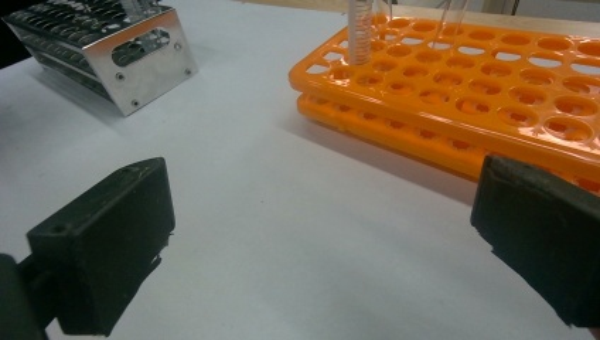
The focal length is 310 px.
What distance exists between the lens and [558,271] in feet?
0.215

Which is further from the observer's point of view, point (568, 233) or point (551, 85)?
point (551, 85)

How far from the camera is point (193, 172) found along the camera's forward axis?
0.245 metres

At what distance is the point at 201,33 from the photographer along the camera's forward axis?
45.6 cm

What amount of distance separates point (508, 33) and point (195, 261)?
273 mm

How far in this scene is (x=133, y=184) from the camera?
6.9cm

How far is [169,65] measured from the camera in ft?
1.100

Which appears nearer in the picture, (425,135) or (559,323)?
(559,323)

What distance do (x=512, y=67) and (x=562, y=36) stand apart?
0.187 feet

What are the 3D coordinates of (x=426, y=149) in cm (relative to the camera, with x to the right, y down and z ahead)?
(8.3, -1.3, 20.0)

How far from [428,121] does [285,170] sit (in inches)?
4.13

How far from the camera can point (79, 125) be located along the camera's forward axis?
0.321m

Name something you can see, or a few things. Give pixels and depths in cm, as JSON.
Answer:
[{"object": "metal rack", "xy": [140, 64], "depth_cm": 31.1}, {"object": "orange rack", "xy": [460, 106], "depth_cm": 18.7}]

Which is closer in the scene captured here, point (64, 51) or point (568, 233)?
point (568, 233)

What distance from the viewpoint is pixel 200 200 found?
0.732 ft

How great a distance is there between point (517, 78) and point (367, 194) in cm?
11.7

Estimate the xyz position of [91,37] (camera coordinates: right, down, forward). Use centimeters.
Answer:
(-19.4, -12.3, 28.4)

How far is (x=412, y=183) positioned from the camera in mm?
207
